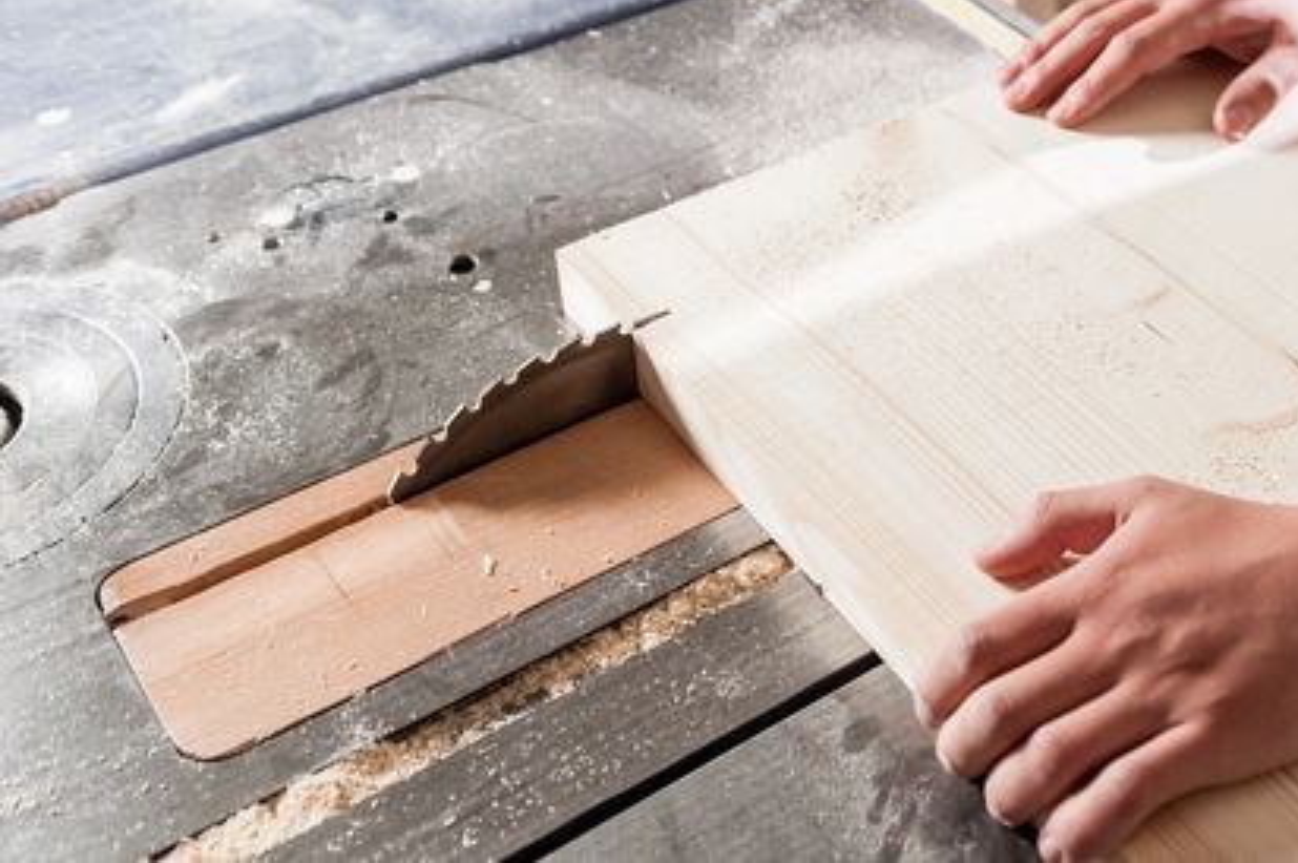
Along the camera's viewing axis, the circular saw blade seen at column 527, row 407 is 105 cm out.
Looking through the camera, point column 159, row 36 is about 132 cm away.
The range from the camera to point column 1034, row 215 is 113 cm.
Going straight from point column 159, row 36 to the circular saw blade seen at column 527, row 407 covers 42 cm.
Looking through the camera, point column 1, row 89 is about 128 cm away.
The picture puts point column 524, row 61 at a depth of 131 cm.
